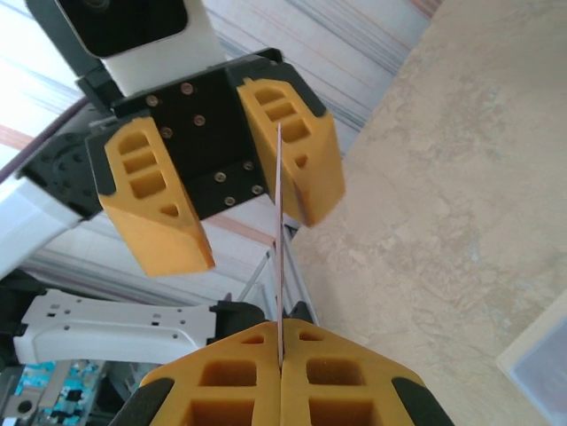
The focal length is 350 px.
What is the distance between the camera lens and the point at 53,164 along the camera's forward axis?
0.774 feet

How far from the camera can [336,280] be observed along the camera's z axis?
19.62 inches

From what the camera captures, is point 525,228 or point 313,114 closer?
point 313,114

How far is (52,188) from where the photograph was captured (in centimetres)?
24.7

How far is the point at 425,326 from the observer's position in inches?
13.25

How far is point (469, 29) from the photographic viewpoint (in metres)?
0.45

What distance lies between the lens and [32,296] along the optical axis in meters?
0.37

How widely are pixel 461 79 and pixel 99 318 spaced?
0.50 metres

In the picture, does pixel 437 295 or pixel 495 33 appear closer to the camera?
pixel 437 295

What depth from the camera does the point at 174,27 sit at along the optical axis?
0.468ft

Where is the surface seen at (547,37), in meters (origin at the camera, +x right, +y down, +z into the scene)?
(0.259, -0.168, 0.337)

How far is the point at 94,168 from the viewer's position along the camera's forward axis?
0.12m

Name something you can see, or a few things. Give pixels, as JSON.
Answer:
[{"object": "card", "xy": [279, 222]}]

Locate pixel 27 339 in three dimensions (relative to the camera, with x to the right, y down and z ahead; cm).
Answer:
(-25.0, 12.6, 34.0)

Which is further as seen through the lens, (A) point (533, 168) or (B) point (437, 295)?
(B) point (437, 295)

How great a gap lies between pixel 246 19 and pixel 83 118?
1.263 ft

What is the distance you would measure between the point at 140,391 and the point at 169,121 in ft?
0.40

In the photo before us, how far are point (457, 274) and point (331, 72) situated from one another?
0.42 m
